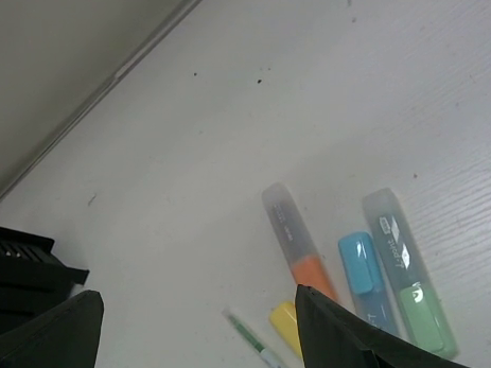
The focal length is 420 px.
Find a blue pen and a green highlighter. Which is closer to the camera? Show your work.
Blue pen: at (355, 247), depth ~ 29.3 cm
Green highlighter: at (421, 311), depth ~ 25.7 cm
Comparison: 25.7 < 29.3
Answer: green highlighter
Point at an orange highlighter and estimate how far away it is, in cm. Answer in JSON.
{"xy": [303, 260], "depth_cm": 31.5}
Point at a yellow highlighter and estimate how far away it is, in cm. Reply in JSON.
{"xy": [282, 318], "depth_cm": 31.6}
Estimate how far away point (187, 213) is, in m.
0.425
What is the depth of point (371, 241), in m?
0.293
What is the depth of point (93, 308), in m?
0.140
